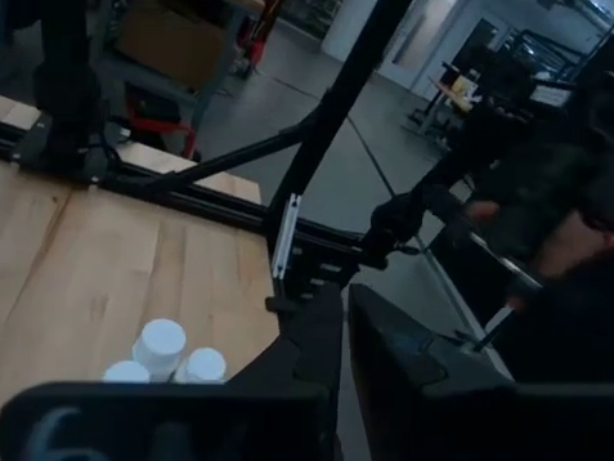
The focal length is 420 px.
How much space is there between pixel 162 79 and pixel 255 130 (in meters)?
1.16

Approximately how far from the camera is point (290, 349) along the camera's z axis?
0.225 ft

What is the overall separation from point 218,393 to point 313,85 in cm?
546.0

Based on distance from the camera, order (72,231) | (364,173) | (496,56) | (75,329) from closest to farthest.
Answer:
(75,329)
(72,231)
(364,173)
(496,56)

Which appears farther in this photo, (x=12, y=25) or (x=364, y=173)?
(x=364, y=173)

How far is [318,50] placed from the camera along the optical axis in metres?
5.98

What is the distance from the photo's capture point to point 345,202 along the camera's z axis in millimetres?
3350

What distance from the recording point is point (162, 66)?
8.097ft

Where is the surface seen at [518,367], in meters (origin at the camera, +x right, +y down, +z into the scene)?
(1.181, 0.767, 2.296)

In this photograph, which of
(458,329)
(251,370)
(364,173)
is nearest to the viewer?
(251,370)

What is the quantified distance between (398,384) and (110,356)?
48.8 centimetres

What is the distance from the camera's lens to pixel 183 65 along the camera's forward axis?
8.134ft

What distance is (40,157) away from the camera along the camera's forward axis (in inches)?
25.13

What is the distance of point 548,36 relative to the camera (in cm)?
544.3

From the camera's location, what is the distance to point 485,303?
2.72 meters

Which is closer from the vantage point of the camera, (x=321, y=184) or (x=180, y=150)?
(x=180, y=150)

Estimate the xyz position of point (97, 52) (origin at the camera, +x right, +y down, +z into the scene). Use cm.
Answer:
(-112.5, -95.6, 223.7)

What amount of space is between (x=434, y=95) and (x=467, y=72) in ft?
1.78

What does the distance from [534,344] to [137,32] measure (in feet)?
9.18

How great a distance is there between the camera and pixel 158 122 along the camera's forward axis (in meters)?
2.35

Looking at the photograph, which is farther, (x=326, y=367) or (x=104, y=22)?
(x=104, y=22)

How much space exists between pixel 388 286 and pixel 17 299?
2431mm

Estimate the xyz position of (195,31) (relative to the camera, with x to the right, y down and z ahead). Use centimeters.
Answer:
(-63.6, -112.9, 237.1)
